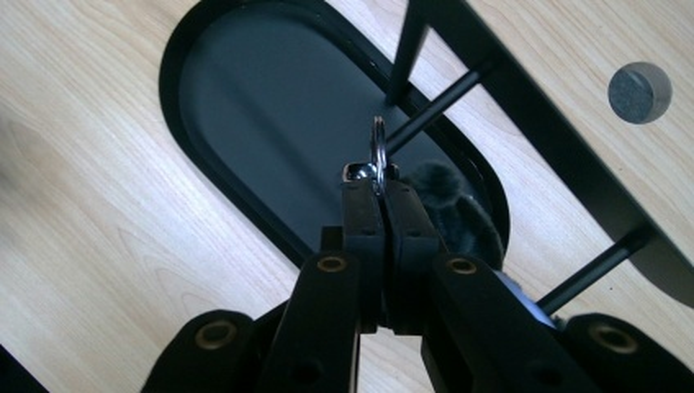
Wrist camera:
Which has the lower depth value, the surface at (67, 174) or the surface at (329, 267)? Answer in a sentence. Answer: Of the surface at (67, 174) and the surface at (329, 267), nearest the camera position is the surface at (329, 267).
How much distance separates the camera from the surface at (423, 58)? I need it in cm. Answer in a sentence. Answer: The range from the camera to the surface at (423, 58) is 28.9 centimetres.
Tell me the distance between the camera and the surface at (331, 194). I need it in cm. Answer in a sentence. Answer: The surface at (331, 194) sits 28.8 centimetres from the camera.
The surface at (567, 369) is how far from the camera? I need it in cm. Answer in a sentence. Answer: The z-distance from the camera to the surface at (567, 369) is 4.7 centimetres.
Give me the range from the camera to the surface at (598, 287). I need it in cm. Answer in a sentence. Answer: Seen from the camera, the surface at (598, 287) lies at a depth of 28.7 centimetres.
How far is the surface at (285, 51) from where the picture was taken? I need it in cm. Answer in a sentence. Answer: In this image, the depth of the surface at (285, 51) is roughly 28.7 centimetres.
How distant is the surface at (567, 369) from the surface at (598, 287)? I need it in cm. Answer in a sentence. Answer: The actual distance between the surface at (598, 287) and the surface at (567, 369) is close to 30.1 centimetres.
